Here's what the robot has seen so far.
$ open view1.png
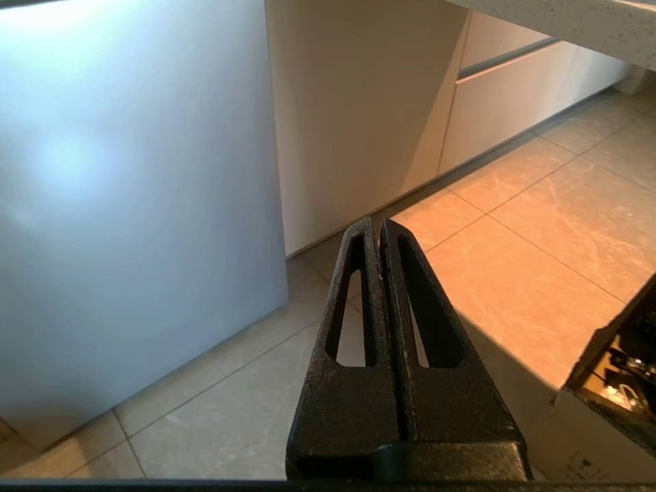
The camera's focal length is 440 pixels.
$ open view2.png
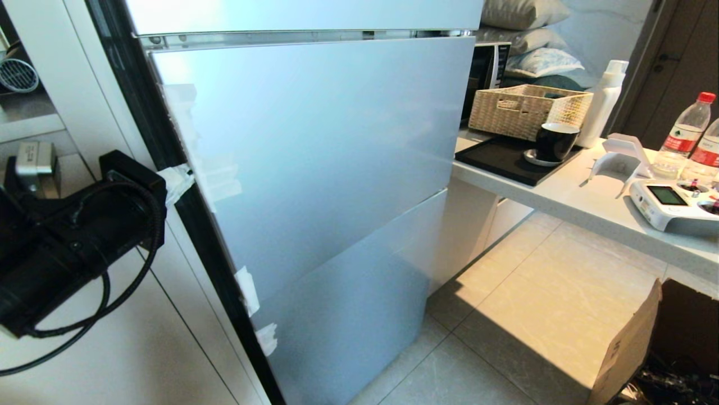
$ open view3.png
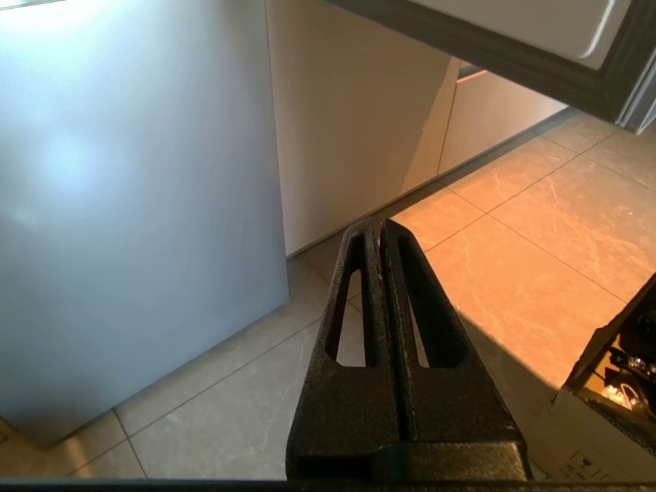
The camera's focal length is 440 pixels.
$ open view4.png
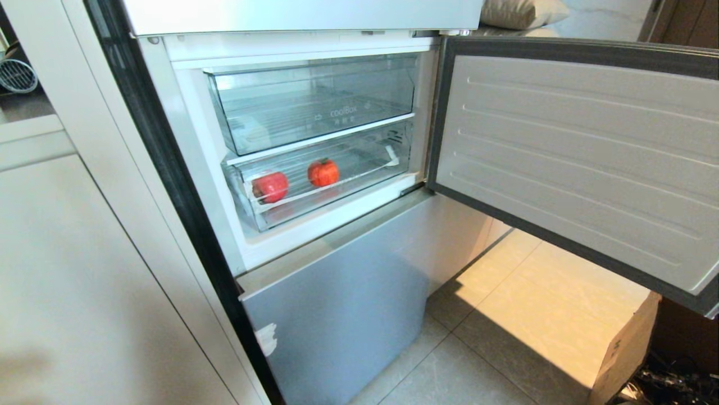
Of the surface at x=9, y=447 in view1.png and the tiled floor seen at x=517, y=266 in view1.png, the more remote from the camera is the tiled floor seen at x=517, y=266 in view1.png.
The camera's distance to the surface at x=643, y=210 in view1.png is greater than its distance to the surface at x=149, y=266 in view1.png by 626 millimeters.
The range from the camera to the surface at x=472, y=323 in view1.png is 1117 millimeters.
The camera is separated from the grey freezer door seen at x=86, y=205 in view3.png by 657 millimeters.
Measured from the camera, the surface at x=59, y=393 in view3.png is 830 millimeters away.
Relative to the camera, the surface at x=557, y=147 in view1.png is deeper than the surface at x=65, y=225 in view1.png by 1026 millimeters.
